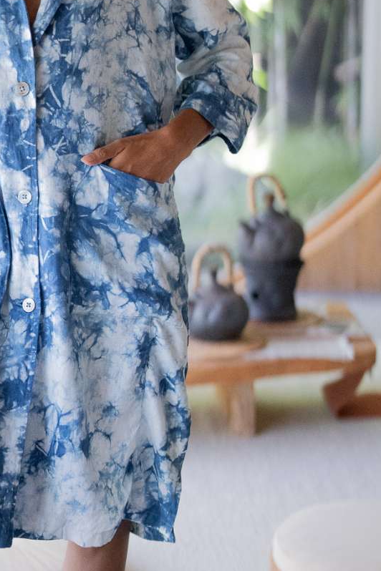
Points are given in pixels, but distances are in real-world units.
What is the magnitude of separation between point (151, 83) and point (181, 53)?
17cm

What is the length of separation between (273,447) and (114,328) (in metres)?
1.85

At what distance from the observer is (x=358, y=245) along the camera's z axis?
5.33 metres

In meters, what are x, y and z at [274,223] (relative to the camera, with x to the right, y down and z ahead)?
(0.23, -0.17, 3.92)

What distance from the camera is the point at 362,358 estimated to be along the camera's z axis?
3.71m

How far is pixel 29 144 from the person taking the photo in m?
1.75

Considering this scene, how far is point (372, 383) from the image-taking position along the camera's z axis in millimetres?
4157

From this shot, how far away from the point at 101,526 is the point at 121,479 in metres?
0.07

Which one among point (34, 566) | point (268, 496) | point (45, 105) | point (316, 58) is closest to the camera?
point (45, 105)

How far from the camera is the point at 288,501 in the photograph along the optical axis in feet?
10.6

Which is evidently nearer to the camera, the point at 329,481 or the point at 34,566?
the point at 34,566

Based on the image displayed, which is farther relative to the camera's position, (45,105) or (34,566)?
(34,566)

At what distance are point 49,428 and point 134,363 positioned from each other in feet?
0.46

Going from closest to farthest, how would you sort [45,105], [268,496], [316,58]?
[45,105] → [268,496] → [316,58]

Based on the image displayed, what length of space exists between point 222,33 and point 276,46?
153 inches

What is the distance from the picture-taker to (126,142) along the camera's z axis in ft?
5.88

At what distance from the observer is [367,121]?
580cm

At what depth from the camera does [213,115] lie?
189 centimetres

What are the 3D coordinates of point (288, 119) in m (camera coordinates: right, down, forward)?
(0.41, -0.69, 5.81)

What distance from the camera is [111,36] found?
179 cm

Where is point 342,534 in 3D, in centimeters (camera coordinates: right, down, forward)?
(29, 48, 274)

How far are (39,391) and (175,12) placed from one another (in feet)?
1.82
